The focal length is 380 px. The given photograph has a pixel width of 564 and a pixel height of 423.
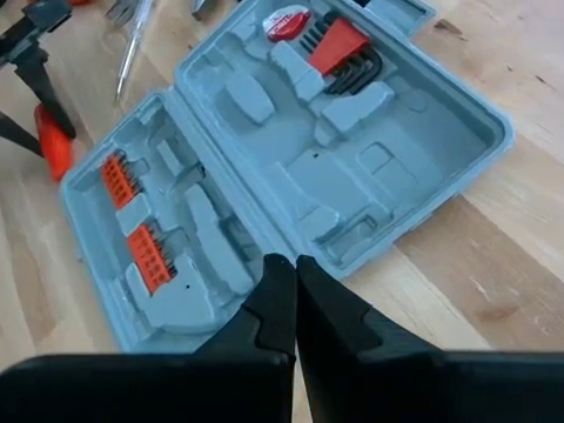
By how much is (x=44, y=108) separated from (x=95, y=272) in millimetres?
177

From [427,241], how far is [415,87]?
0.09 metres

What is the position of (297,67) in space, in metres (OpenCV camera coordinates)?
(0.010, -0.095, 0.253)

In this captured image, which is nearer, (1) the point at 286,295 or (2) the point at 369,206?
(1) the point at 286,295

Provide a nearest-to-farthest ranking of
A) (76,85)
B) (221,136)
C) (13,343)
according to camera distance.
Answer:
(221,136) < (13,343) < (76,85)

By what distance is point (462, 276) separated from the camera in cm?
19.9

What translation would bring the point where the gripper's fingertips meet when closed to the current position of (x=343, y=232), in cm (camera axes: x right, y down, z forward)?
(3.0, -0.7, 10.8)

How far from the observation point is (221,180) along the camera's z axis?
0.797 feet

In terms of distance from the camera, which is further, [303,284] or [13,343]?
[13,343]

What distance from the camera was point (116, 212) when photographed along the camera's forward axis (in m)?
0.28

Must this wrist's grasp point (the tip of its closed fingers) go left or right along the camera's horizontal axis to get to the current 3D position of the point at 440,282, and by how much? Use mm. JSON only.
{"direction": "right", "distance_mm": 77}

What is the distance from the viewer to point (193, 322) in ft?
0.74

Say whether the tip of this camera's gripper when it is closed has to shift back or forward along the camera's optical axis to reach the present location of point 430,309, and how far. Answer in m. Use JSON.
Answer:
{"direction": "forward", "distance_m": 0.090}

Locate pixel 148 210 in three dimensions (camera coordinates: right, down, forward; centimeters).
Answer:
(-9.5, 0.0, 26.5)

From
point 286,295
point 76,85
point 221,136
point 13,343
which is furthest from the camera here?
point 76,85

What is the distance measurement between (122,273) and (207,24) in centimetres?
21.6

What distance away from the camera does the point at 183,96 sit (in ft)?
0.90

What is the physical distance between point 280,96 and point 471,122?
0.392 ft

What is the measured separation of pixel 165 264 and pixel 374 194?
0.14m

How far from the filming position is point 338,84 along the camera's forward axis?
0.24 metres

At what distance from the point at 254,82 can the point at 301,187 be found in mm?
88

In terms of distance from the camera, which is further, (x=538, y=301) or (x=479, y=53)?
(x=479, y=53)

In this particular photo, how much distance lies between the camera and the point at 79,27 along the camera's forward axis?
391 mm

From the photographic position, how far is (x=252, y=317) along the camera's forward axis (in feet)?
0.23

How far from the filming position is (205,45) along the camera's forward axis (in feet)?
0.93

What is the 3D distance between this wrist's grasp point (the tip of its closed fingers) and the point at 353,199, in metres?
0.12

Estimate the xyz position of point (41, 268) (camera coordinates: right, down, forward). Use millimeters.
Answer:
(-206, 49, 313)
